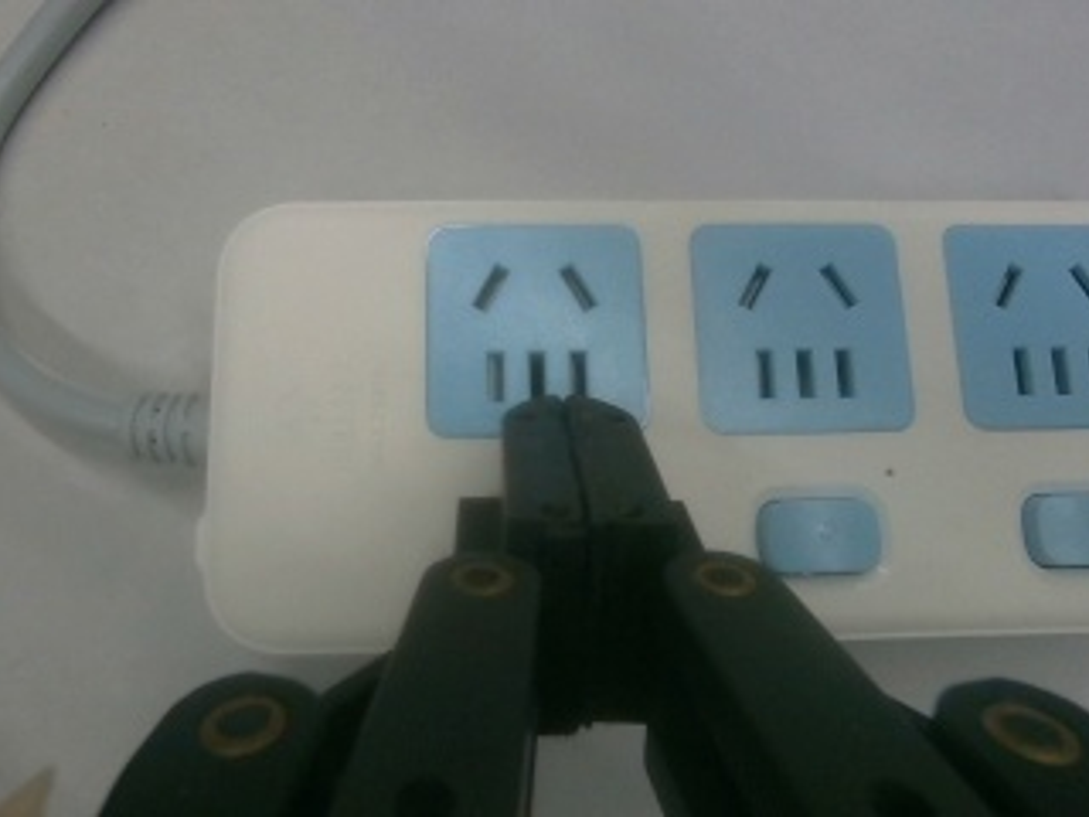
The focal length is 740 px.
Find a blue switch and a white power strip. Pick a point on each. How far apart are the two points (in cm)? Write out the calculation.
Blue switch: at (1083, 529), depth ≈ 11.0 cm
White power strip: at (913, 376), depth ≈ 11.4 cm
Offset in the image plane ≈ 3.3 cm
Depth offset = 11.4 - 11.0 = 0.4 cm
Total distance = √(offset in the image plane² + depth offset²) = √(3.3² + 0.4²) = 3.3 cm
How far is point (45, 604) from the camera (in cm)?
13.2
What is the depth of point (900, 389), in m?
0.113
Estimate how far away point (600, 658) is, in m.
0.078
